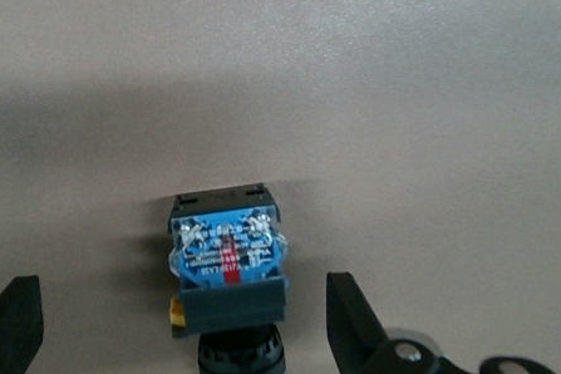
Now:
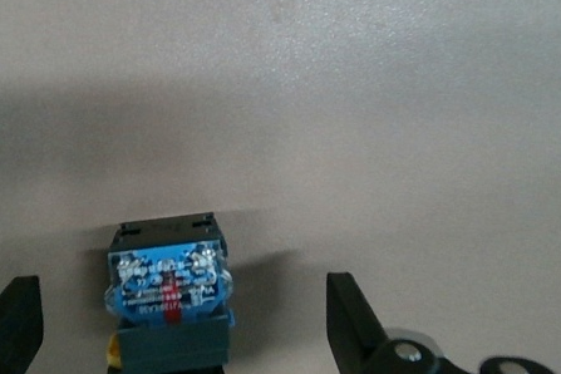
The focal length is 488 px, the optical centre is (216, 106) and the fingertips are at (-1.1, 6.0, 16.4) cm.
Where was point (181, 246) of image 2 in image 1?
[238, 212]
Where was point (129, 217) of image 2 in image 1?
[185, 189]
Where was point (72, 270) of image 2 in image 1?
[133, 238]
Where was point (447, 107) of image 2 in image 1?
[487, 78]
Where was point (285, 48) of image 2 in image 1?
[328, 25]
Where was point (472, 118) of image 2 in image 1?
[512, 88]
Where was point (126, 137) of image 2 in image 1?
[179, 113]
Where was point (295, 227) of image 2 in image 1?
[341, 197]
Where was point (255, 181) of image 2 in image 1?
[302, 152]
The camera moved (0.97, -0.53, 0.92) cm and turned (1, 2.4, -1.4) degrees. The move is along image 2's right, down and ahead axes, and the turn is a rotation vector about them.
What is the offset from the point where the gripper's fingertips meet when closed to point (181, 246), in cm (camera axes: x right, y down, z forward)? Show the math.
Match in image 1: (238, 212)
Lens distortion: small
Without the rotation = (238, 212) rotated by (-1, -2.4, 1.4) degrees = (215, 221)
Shift in x = 215 - 181 = 34 px
Pixels from centre = 215 - 216 = -1 px
Depth = (focal length × move right - pixels from centre × move ahead) / shift = (488 × 0.97 - (-1) × 0.92) / 34 = (473.36 - (-0.92)) / 34 = 474.28 / 34 = 13.9 cm
Right of the camera = (x - centre x) × depth / focal length = (181 - 216) × 13.9 / 488 = -1.0 cm
Down from the camera = (y - centre y) × depth / focal length = (246 - 106) × 13.9 / 488 = 4.0 cm
From the fingertips = (right, down, depth) - fingertips = (-1.0, 4.0, 13.9) - (-1.1, 6.0, 16.4) = (0.1, -2.0, -2.5) cm
Would the fingertips close on that exact spot? no
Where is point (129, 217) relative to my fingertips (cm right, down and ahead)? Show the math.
Match in image 1: (185, 189)
Lens distortion: small
Without the rotation = (185, 189) rotated by (-1, -2.4, 1.4) degrees = (162, 197)
Shift in x = 162 - 129 = 33 px
Pixels from centre = 162 - 216 = -54 px
Depth = (focal length × move right - pixels from centre × move ahead) / shift = (488 × 0.97 - (-54) × 0.92) / 33 = (473.36 - (-49.68)) / 33 = 523.04 / 33 = 15.8 cm
Right of the camera = (x - centre x) × depth / focal length = (129 - 216) × 15.8 / 488 = -2.8 cm
Down from the camera = (y - centre y) × depth / focal length = (217 - 106) × 15.8 / 488 = 3.6 cm
From the fingertips = (right, down, depth) - fingertips = (-2.8, 3.6, 15.8) - (-1.1, 6.0, 16.4) = (-1.7, -2.4, -0.6) cm
Would the fingertips close on that exact spot? no
